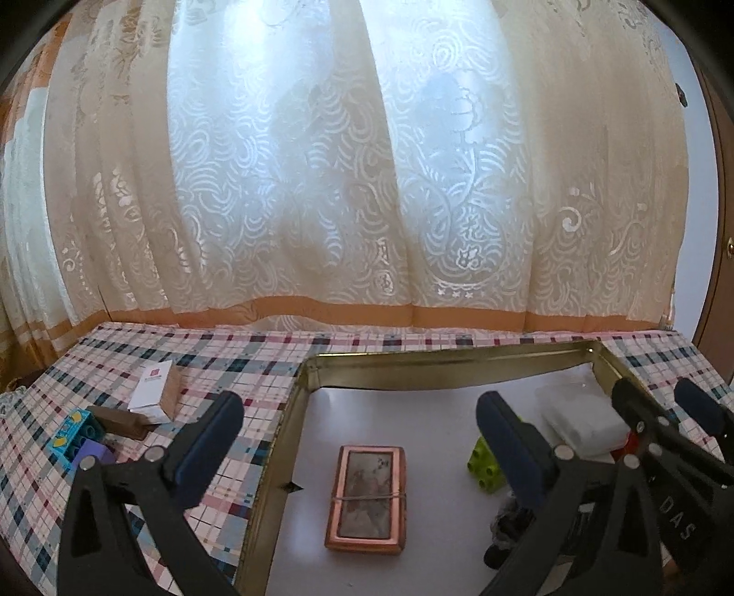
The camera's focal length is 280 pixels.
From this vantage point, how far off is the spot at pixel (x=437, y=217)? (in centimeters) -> The depth is 27.7 centimeters.
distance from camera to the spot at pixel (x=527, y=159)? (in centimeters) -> Maybe 21.9 centimeters.
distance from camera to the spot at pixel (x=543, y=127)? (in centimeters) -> The spot at pixel (x=543, y=127) sits about 20.6 centimeters away.
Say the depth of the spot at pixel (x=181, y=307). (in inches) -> The camera is 14.8 inches from the spot at pixel (x=181, y=307).
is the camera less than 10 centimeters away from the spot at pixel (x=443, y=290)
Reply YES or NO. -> NO.
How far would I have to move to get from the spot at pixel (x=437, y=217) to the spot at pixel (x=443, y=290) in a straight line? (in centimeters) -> I get 8.8 centimeters.
